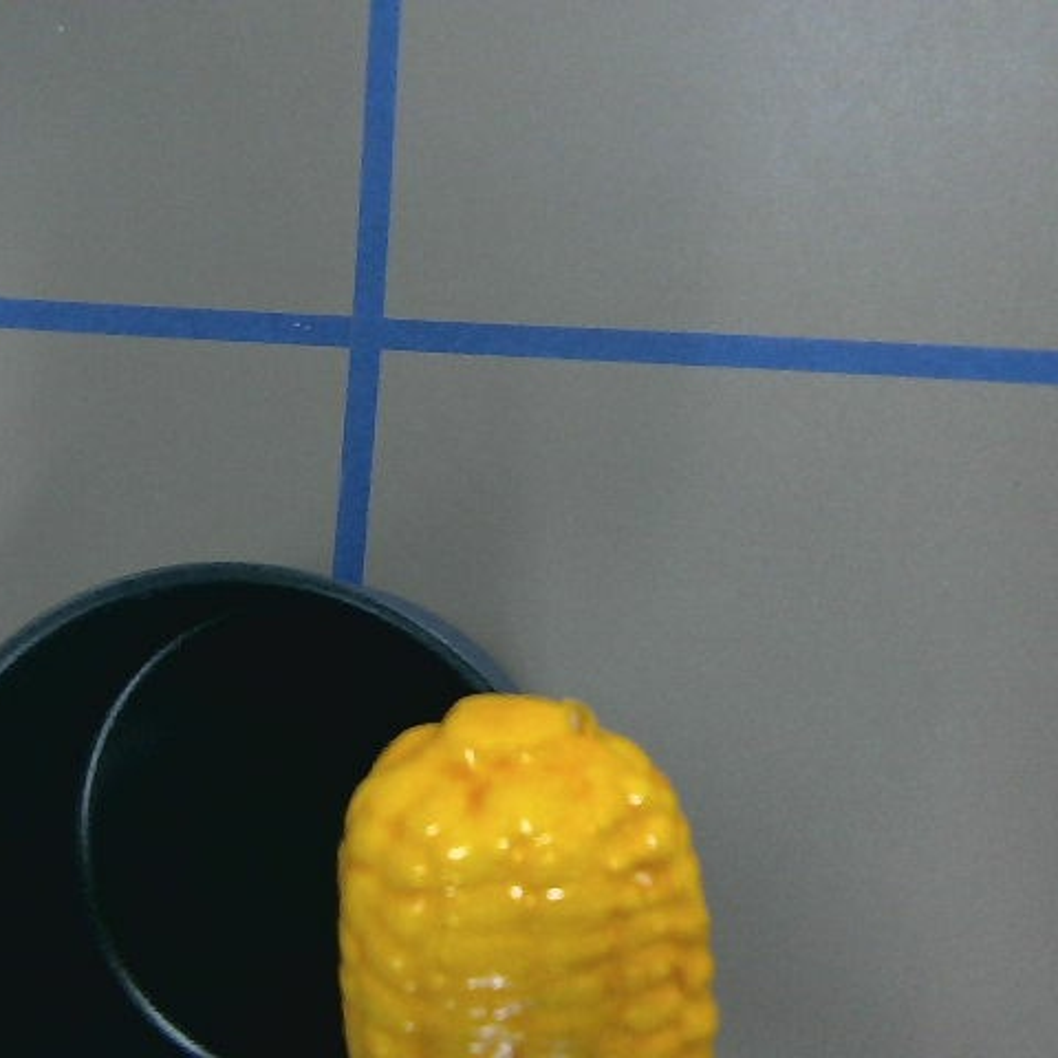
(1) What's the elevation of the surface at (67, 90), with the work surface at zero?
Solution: Approx. 0.0cm.
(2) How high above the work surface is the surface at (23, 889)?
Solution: Approx. 3.3cm.
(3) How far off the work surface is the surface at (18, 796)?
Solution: Approx. 3.7cm.
